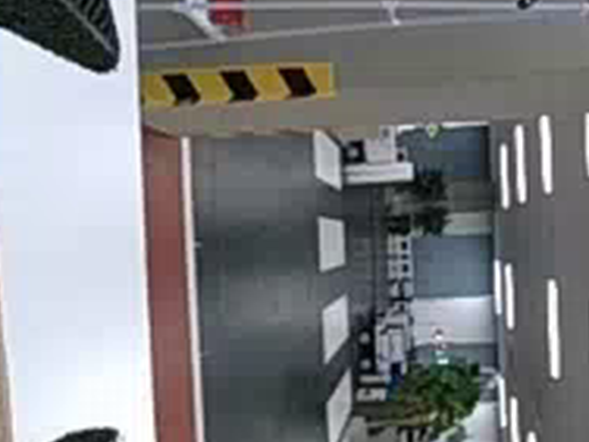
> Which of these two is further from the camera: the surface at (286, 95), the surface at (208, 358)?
The surface at (208, 358).
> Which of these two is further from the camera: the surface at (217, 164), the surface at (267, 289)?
The surface at (267, 289).
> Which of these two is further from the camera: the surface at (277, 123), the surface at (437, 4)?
The surface at (277, 123).
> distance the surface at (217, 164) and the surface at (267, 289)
124 cm.
